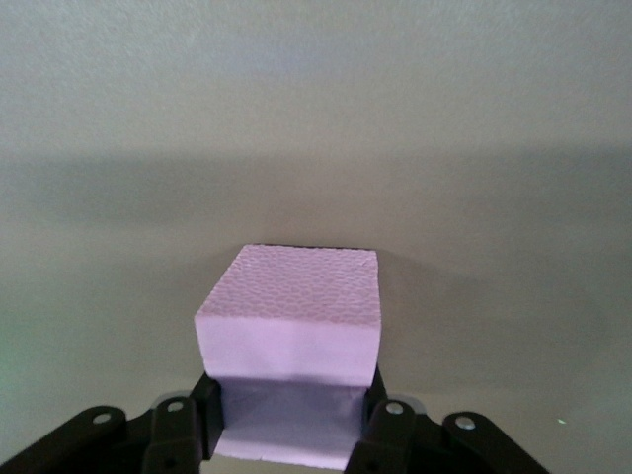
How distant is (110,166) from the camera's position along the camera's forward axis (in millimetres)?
167

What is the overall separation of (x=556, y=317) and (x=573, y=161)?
0.073m

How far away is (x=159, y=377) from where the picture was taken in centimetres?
21.1

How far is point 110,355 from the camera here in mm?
208

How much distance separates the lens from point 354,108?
0.149 m

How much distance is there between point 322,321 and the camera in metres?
0.116

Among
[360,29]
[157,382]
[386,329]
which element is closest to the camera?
[360,29]

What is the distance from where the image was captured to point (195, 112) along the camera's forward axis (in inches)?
6.09

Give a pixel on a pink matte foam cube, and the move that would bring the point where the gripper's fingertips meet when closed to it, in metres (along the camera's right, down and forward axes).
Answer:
(288, 311), offset (0.001, -0.040, -0.045)

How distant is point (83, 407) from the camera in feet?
0.740

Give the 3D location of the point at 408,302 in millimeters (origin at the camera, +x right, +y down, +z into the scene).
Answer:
(42, 29, 180)

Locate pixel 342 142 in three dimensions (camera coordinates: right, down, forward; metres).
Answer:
(0.009, -0.040, 0.155)

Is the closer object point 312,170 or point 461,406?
point 312,170

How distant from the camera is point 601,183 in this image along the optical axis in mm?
152

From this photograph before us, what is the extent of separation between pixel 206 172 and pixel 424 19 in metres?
0.103

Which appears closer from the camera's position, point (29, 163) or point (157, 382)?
point (29, 163)

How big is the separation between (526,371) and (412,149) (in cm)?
12.7

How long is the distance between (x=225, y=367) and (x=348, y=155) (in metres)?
0.093
